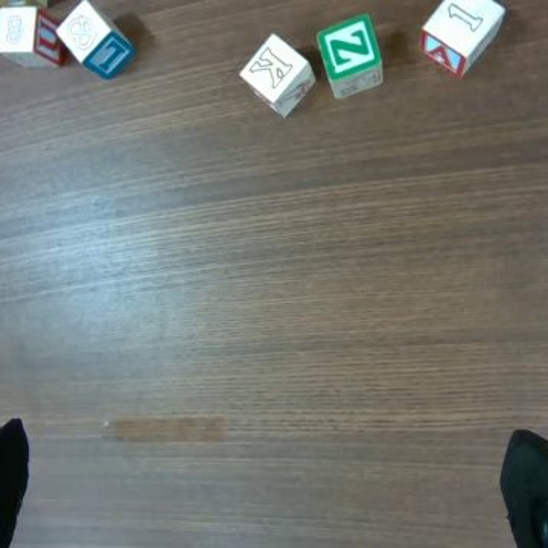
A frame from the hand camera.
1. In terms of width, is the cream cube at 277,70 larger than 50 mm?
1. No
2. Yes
1
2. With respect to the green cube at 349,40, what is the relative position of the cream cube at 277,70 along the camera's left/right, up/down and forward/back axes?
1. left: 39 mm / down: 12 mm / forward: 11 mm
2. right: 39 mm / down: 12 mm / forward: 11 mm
1
